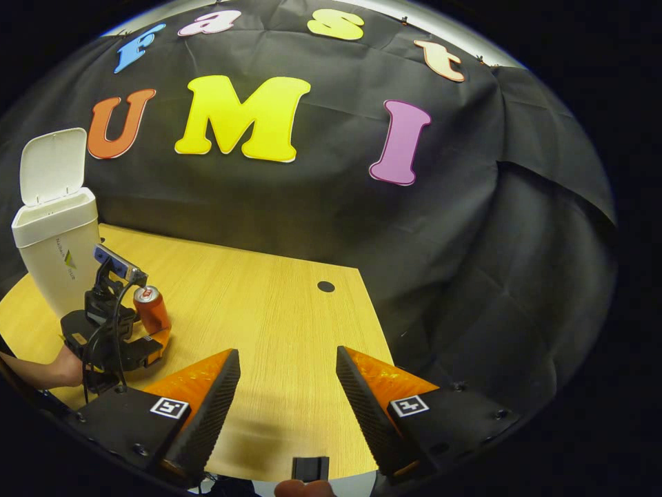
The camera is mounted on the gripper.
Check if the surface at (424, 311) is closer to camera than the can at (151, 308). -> no
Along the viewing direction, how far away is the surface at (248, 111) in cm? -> 43.3
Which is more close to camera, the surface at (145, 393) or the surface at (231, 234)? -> surface at (145, 393)
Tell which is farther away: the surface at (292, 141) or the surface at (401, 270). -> surface at (401, 270)
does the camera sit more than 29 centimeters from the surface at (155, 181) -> yes
